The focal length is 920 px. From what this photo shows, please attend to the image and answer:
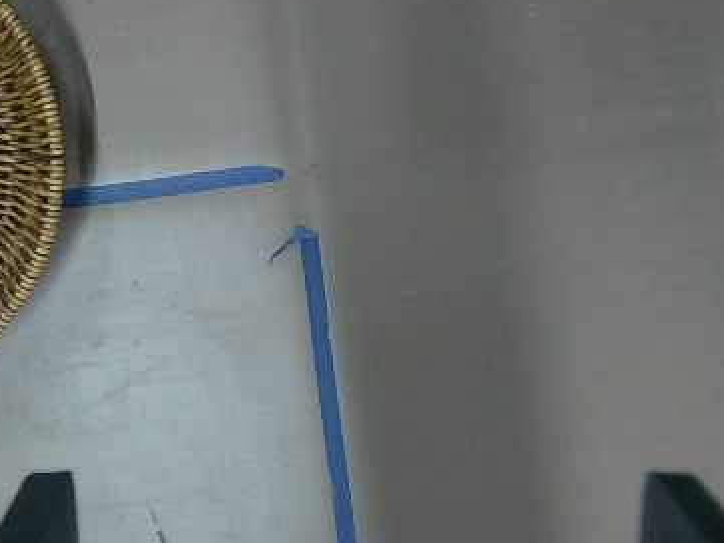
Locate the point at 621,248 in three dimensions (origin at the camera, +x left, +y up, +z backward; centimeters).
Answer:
(-13.5, 1.3, -50.0)

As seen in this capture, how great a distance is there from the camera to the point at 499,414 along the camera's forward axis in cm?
50.9

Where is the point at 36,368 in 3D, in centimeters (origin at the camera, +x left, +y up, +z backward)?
(17.4, -5.2, -48.5)

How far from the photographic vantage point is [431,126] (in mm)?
481

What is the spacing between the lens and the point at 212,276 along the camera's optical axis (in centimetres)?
48.4

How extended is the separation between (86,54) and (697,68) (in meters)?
0.315

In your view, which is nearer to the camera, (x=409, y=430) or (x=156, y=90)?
(x=156, y=90)

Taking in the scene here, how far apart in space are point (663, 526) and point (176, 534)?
40.2 cm

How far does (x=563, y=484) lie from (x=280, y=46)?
277 mm

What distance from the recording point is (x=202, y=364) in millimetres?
492

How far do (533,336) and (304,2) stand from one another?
0.212 meters

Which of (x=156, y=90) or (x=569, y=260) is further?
(x=569, y=260)

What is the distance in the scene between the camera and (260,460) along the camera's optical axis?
503 mm

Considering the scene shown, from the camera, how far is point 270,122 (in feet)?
1.555

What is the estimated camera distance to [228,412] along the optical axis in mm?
497

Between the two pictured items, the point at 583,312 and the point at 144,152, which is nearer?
the point at 144,152

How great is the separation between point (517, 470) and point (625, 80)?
21.3cm

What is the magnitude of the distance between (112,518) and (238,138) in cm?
21.6

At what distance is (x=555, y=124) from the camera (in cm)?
48.6

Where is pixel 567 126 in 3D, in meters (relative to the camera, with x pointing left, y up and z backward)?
(-0.106, 0.075, -0.487)

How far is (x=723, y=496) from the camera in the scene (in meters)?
0.526
